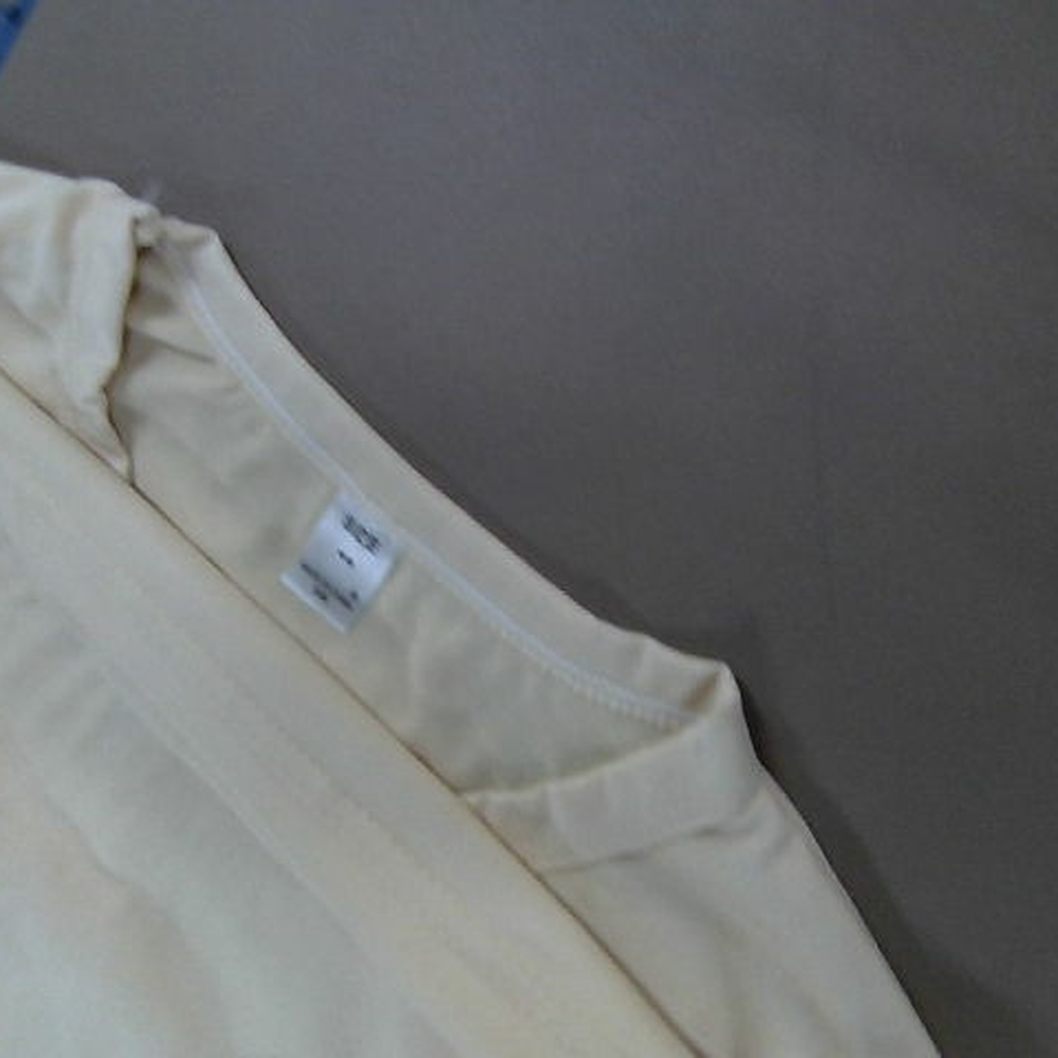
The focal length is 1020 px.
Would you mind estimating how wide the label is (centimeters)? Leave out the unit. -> 2.2
